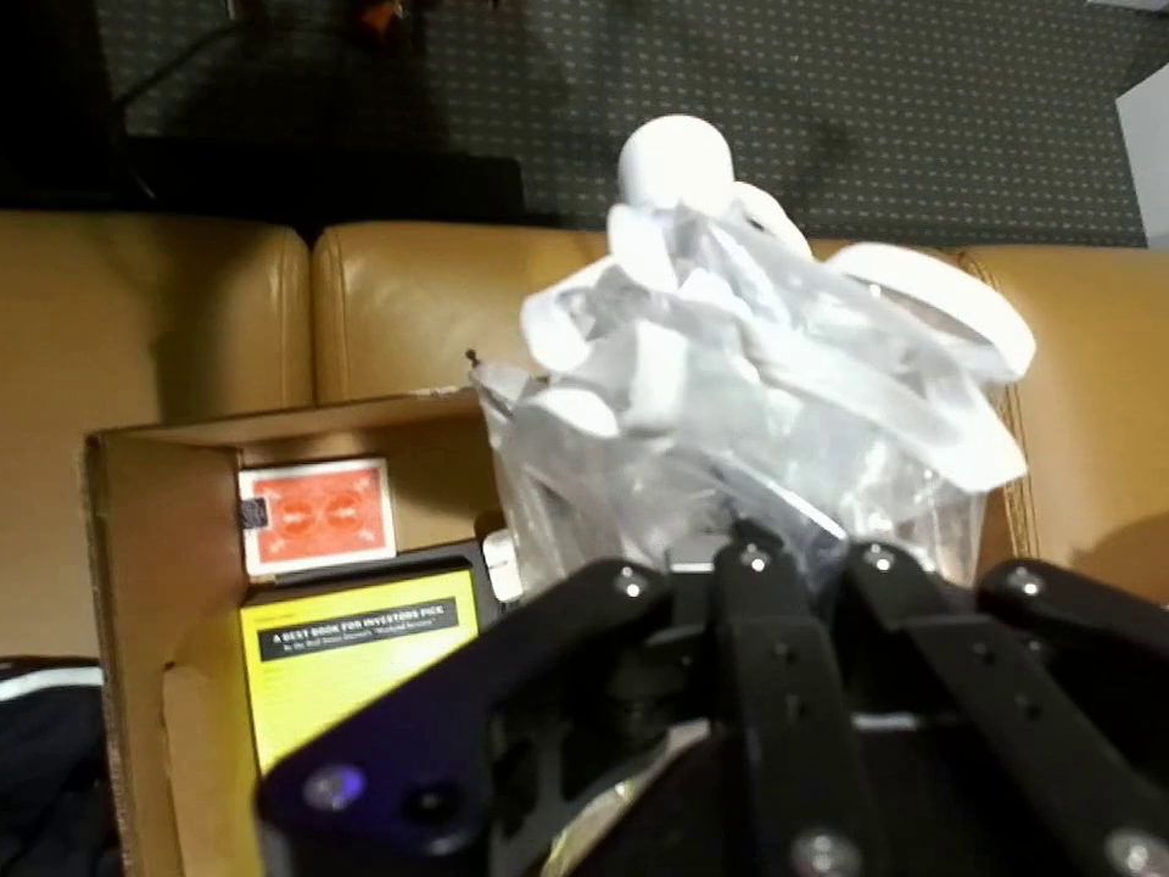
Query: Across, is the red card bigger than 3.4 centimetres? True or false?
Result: True.
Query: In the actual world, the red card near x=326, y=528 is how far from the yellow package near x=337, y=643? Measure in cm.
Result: Somewhere around 7.6 centimetres.
